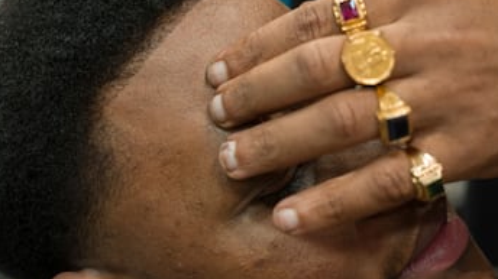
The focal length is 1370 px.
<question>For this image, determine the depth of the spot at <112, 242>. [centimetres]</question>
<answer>60 centimetres</answer>
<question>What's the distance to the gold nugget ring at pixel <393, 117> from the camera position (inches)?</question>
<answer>21 inches</answer>
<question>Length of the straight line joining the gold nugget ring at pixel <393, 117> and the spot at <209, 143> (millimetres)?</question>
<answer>88 millimetres</answer>
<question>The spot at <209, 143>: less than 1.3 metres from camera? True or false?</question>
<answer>True</answer>
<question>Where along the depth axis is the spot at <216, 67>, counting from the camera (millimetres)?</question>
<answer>576 millimetres</answer>
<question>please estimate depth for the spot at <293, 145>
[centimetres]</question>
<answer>54 centimetres</answer>
